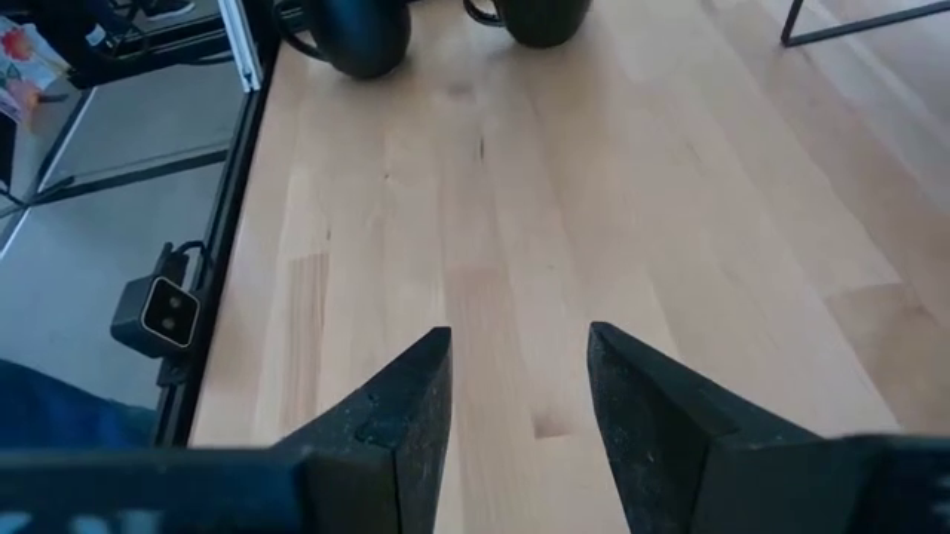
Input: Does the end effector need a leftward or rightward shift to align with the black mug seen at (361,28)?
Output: Left!
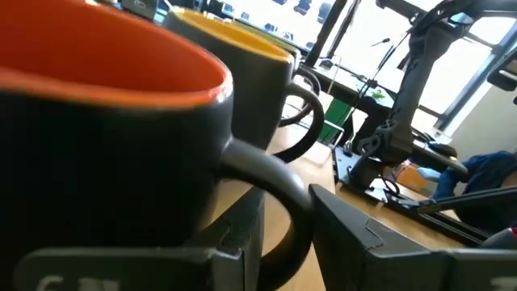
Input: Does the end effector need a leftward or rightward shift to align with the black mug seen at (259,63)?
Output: Left!
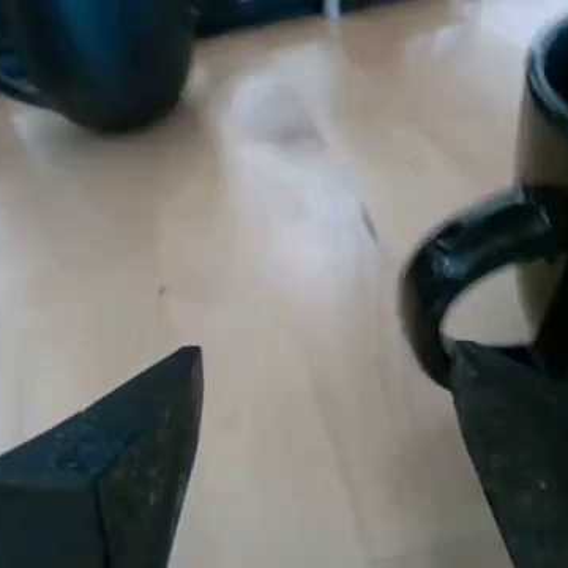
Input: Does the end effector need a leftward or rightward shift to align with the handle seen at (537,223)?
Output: Right!
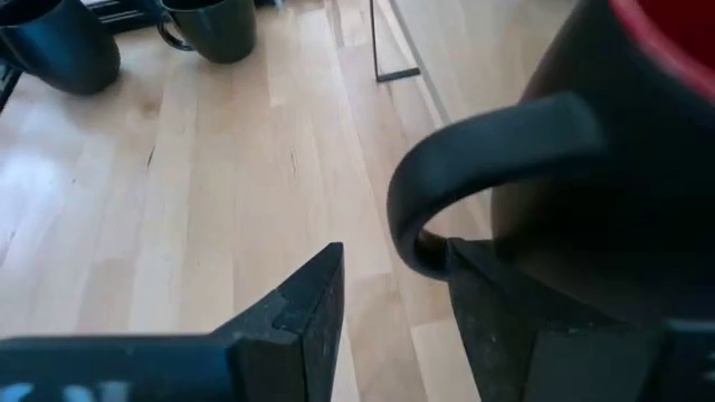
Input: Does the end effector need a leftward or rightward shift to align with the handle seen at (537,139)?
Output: Right!
